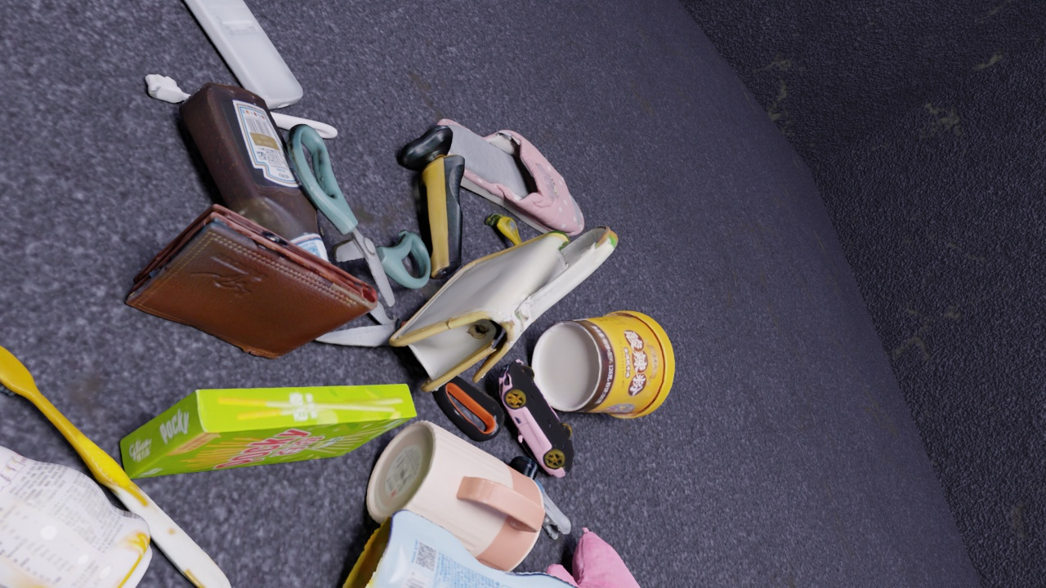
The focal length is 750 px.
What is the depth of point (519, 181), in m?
0.89
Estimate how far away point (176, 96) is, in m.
0.62
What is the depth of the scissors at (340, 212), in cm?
63.9
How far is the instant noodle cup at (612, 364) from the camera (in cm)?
79.4
